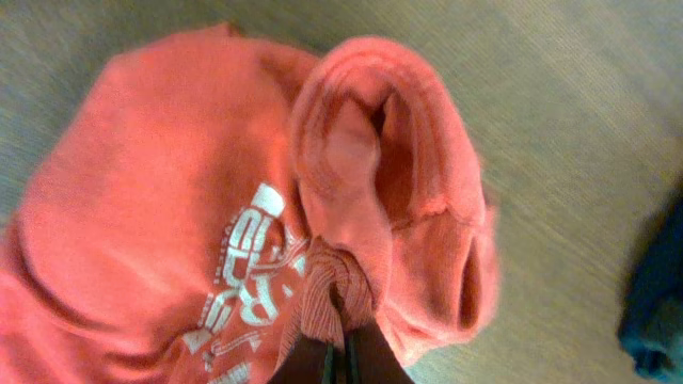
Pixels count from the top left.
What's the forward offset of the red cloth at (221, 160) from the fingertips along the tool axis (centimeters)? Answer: The forward offset of the red cloth at (221, 160) from the gripper's fingertips along the approach axis is 5.9 centimeters.
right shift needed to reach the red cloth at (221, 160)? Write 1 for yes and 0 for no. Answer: 0
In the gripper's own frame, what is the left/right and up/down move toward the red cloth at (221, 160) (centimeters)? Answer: The alignment correction needed for the red cloth at (221, 160) in gripper coordinates is 4.7 centimeters left and 2.5 centimeters up.
